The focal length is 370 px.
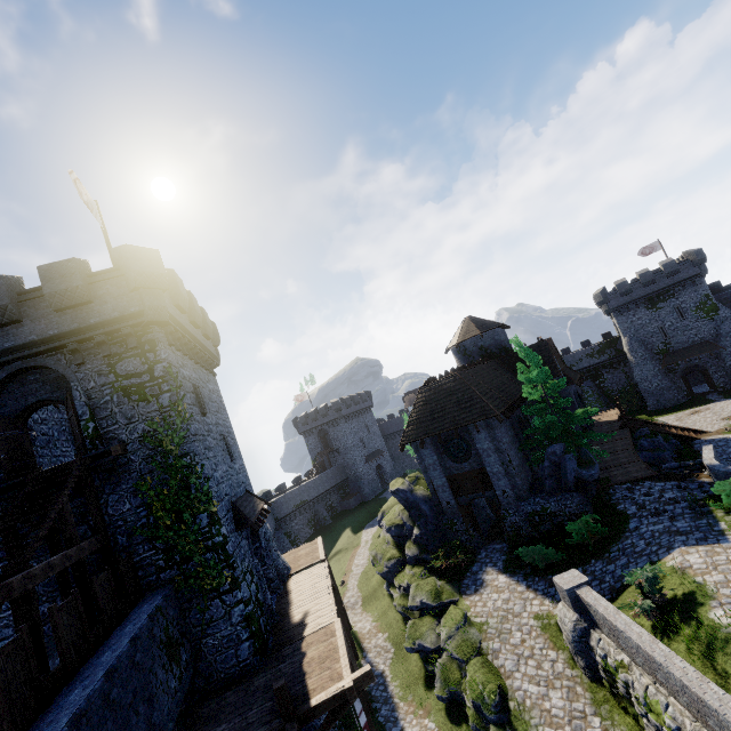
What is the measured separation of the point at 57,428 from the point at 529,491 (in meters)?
27.1

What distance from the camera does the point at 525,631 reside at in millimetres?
15750

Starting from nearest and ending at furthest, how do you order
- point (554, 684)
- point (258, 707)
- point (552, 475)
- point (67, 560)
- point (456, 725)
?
point (67, 560)
point (258, 707)
point (554, 684)
point (456, 725)
point (552, 475)

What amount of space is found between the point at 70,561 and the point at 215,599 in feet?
17.9

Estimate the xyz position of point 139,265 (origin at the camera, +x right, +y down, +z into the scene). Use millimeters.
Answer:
(-9147, -4052, 14820)

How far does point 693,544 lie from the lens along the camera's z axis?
13.4m

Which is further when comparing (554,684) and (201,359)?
(201,359)

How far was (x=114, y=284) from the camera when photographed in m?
14.9

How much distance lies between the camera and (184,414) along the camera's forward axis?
48.5 feet

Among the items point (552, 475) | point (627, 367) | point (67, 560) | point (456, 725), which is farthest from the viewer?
point (627, 367)

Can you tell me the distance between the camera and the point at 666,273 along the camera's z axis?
45188 mm

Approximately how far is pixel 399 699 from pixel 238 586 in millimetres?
10430

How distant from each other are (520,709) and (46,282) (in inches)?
927

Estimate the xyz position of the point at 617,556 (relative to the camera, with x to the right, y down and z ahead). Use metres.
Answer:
(10.80, 8.20, 15.67)

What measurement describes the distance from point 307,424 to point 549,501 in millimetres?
49208

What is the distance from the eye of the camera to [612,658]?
38.3 ft

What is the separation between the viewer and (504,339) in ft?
113

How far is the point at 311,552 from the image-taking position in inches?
950

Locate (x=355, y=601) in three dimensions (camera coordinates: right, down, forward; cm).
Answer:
(-75, 1816, 2814)

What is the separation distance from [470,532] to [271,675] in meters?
14.2

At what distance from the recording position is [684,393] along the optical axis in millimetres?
45969

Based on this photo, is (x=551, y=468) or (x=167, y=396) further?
(x=551, y=468)

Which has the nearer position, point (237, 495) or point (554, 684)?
point (554, 684)
